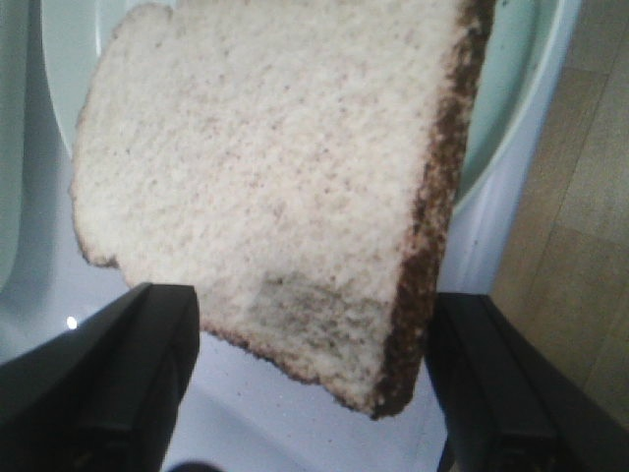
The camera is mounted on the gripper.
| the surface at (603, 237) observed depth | 80.2 cm |
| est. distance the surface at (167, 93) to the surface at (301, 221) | 7.7 cm |
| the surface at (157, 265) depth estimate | 15.7 cm |
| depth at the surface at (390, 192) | 11.0 cm |
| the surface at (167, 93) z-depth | 16.9 cm |
